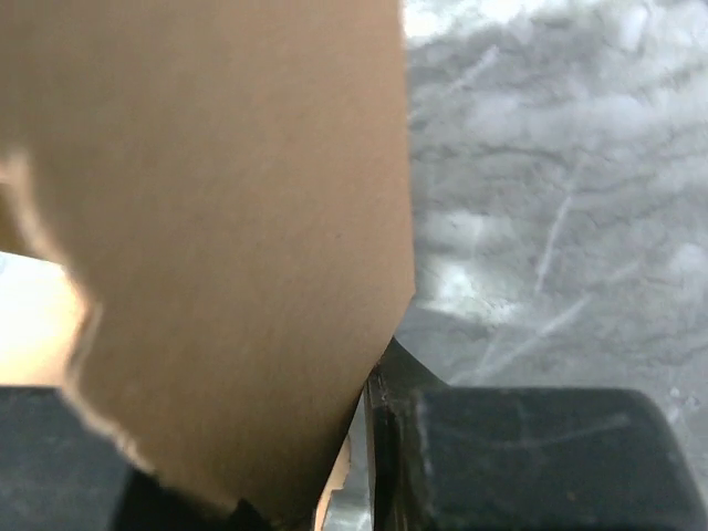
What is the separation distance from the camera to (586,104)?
0.404 feet

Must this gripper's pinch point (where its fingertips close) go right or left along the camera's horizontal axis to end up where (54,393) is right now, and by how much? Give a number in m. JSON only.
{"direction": "left", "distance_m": 0.019}

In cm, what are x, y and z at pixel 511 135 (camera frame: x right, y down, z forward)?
(4.6, -3.9, 13.3)

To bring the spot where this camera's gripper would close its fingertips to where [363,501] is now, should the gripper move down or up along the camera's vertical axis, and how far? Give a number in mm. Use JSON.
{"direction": "down", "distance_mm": 80}

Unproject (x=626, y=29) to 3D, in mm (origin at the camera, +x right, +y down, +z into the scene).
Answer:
(72, -63, 117)

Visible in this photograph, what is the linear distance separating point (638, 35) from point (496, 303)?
8.5cm

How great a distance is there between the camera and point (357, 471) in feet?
0.588

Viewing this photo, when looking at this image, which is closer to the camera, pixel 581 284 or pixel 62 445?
pixel 62 445

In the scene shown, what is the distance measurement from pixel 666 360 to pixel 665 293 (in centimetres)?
2.0

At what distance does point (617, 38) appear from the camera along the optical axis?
11.8 centimetres

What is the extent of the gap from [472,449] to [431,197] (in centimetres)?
12.2

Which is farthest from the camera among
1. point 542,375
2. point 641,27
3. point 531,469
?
point 542,375

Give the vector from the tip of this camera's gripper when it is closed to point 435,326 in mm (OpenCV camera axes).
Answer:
(31, 4, 4)

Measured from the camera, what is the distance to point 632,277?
0.125m

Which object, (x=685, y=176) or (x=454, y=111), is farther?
(x=454, y=111)

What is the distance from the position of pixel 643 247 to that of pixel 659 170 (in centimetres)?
2.1

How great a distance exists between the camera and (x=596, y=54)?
120 mm

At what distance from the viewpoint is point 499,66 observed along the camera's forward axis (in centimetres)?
13.2

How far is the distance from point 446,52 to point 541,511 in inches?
5.44

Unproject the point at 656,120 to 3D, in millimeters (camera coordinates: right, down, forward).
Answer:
(80, -39, 117)

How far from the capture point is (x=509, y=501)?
2.9 cm

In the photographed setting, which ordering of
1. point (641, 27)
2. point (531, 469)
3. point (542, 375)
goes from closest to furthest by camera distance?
point (531, 469), point (641, 27), point (542, 375)

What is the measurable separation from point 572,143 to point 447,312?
6.6 centimetres

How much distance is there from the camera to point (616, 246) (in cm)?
12.5

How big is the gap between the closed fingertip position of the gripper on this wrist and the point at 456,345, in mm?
39

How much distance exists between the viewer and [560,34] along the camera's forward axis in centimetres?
12.4

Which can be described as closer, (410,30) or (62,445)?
(62,445)
